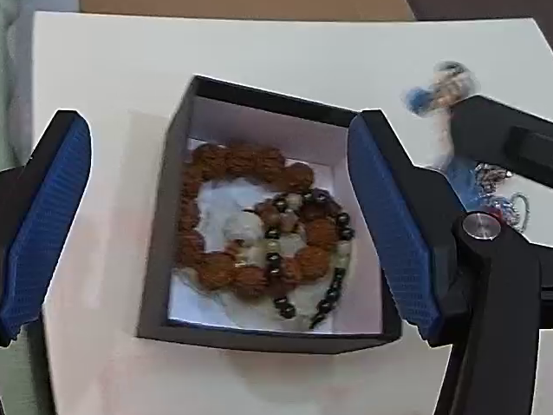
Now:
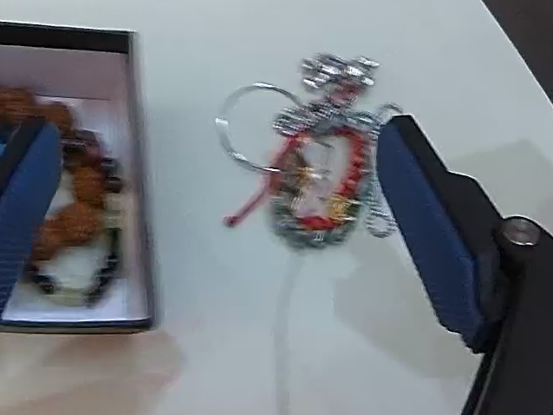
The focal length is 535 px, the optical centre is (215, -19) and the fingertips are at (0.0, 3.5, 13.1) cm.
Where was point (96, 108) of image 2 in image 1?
[324, 172]
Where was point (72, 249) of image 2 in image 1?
[306, 283]
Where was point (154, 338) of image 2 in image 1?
[359, 359]
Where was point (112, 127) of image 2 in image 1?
[338, 188]
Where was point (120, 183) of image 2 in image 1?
[351, 233]
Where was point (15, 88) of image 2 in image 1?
[265, 147]
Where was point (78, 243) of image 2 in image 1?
[312, 279]
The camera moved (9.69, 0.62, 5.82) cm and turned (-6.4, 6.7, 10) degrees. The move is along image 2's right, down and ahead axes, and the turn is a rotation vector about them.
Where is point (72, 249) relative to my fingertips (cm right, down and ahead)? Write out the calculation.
Same point in image 1: (306, 283)
Lens distortion: too large to triangulate
Estimated depth ~ 19.4 cm
Right of the camera ~ -5.9 cm
Down from the camera ~ 11.0 cm
From the fingertips = (right, down, depth) - fingertips = (-5.9, 11.0, 19.4) - (0.0, 3.5, 13.1) = (-5.9, 7.5, 6.3) cm
Would closing now pinch that exact spot? no
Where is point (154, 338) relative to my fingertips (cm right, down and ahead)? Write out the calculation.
Same point in image 1: (359, 359)
Lens distortion: too large to triangulate
Estimated depth ~ 18.5 cm
Right of the camera ~ -2.5 cm
Down from the camera ~ 14.8 cm
From the fingertips = (right, down, depth) - fingertips = (-2.5, 14.8, 18.5) - (0.0, 3.5, 13.1) = (-2.5, 11.3, 5.4) cm
Would closing now pinch that exact spot? no
